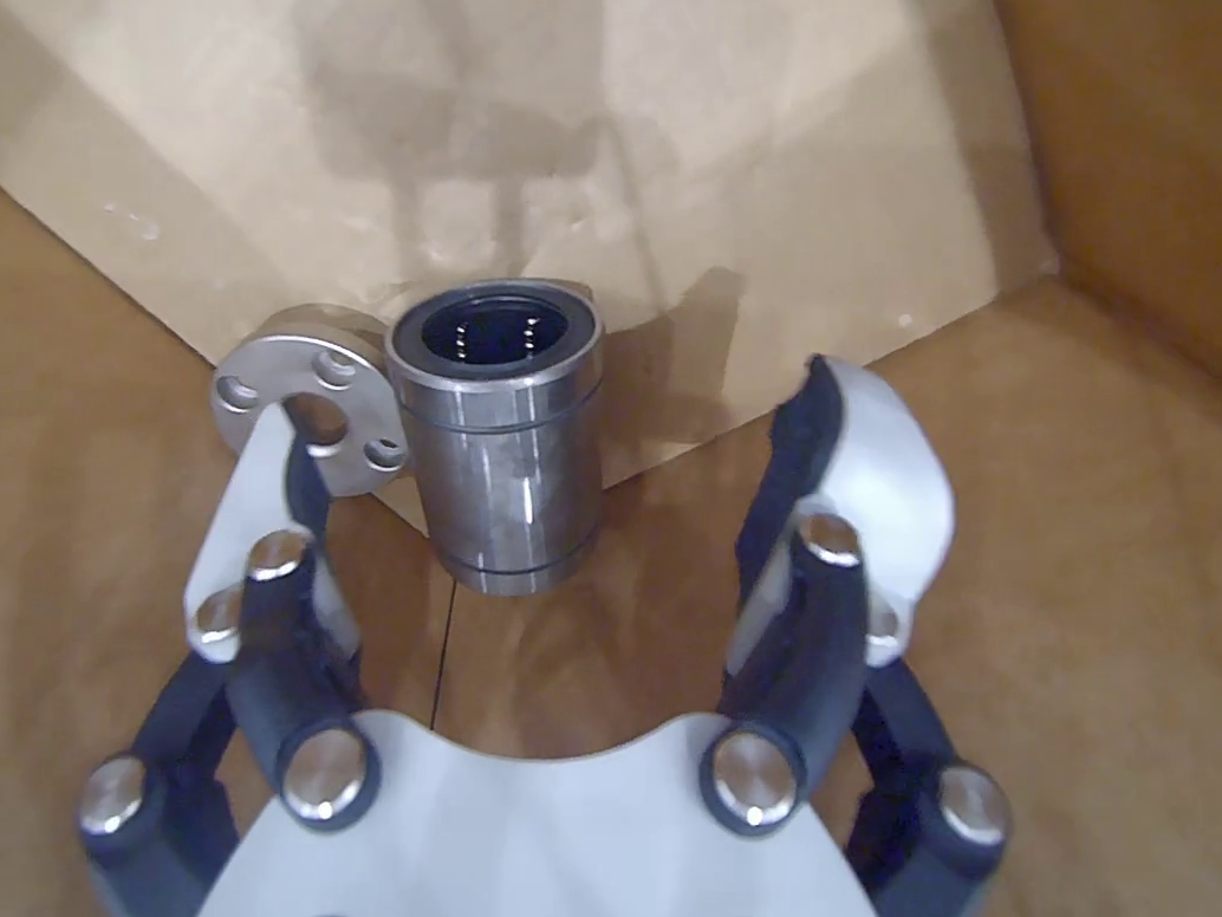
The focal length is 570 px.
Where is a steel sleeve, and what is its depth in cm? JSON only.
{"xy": [501, 448], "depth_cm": 12.0}
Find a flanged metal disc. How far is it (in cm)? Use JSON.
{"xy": [319, 402], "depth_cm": 15.4}
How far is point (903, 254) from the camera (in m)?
0.146
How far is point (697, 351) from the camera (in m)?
0.164
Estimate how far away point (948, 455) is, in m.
0.135
